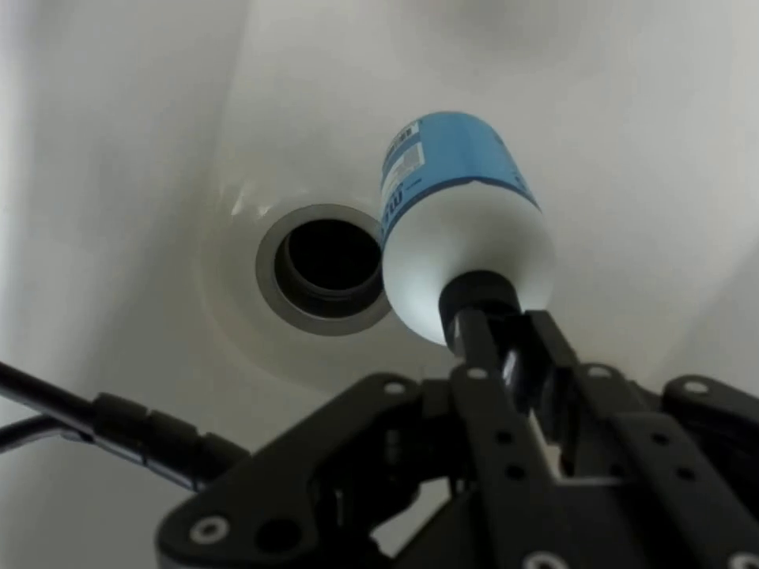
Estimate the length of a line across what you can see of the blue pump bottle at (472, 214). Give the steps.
Actual span ~ 5.5 cm
Edges: (381, 251), (530, 191)
Span in pixels = sqrt((530 - 381)**2 + (251 - 191)**2) = 161 px
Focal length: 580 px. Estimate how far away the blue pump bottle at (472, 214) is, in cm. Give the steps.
Distance from the camera = focal length * actual span / span in pixels = 580 * 5.5 / 161 = 19.8 cm
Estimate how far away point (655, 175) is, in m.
0.401
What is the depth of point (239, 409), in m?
0.500
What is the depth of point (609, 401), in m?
0.115
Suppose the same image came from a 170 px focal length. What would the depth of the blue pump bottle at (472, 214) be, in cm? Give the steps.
Distance from the camera = focal length * actual span / span in pixels = 170 * 5.5 / 161 = 5.8 cm
